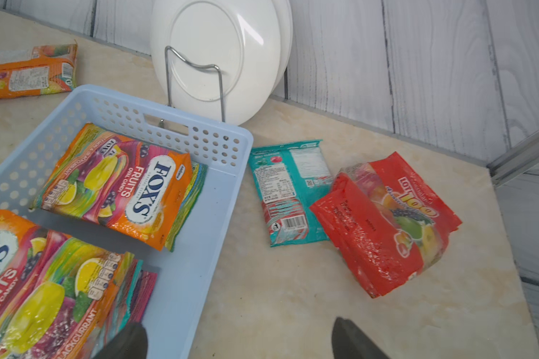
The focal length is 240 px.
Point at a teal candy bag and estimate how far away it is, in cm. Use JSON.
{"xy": [292, 175], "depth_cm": 36.7}
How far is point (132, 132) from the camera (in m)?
0.364
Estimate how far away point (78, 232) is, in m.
0.305
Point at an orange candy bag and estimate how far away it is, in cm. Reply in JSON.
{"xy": [35, 71], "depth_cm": 42.5}
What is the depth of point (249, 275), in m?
0.305
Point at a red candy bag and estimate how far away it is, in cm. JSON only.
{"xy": [385, 218], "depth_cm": 29.9}
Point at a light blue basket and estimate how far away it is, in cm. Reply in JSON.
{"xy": [217, 143], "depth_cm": 34.1}
